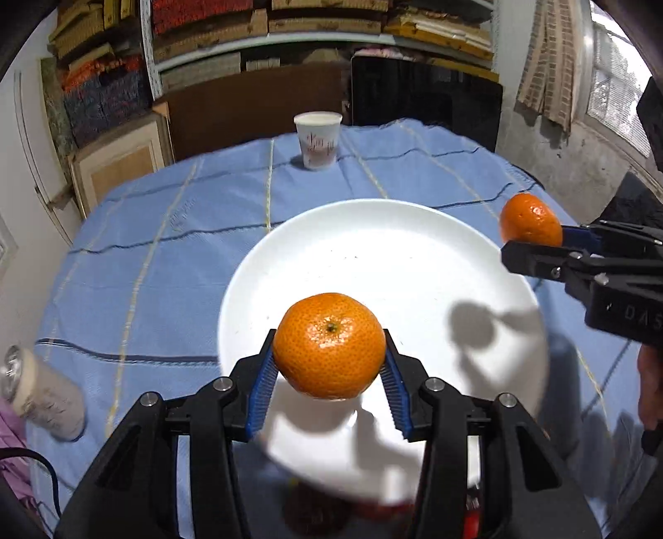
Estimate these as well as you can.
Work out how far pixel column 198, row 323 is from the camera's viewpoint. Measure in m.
0.202 m.
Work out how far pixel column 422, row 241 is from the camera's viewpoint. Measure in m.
0.245 m.
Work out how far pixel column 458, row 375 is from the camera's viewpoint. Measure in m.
0.162 m.
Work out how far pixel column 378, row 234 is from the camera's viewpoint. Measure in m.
0.253 m.
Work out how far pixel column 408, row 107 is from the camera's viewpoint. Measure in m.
1.034 m.
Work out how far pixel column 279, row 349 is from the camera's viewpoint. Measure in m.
0.094 m.
